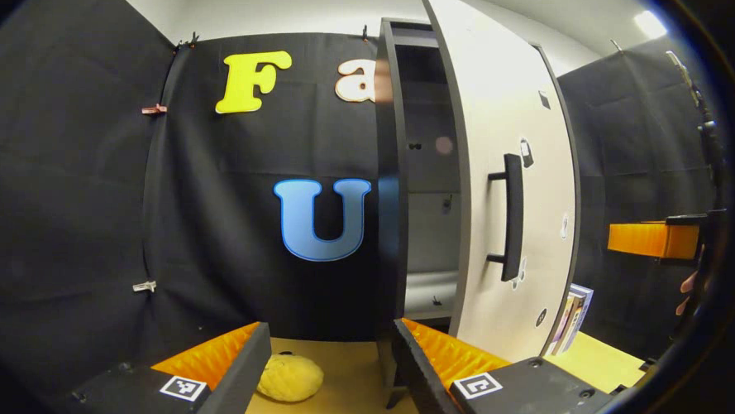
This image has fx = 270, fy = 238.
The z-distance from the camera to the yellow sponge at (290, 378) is 19.0 inches.
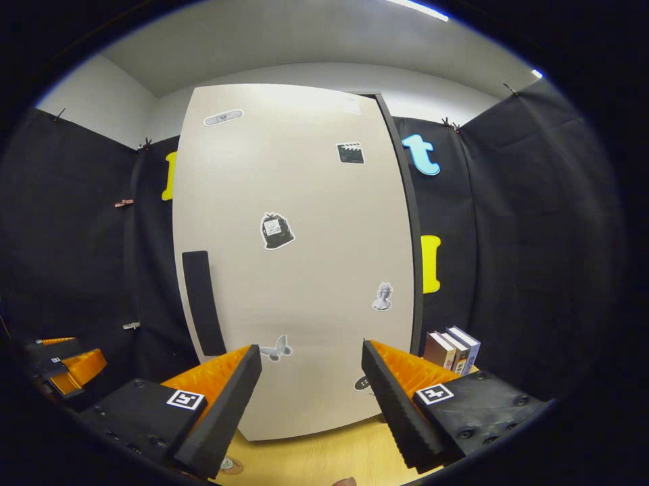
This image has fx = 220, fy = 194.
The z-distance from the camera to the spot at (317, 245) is 11.9 inches.
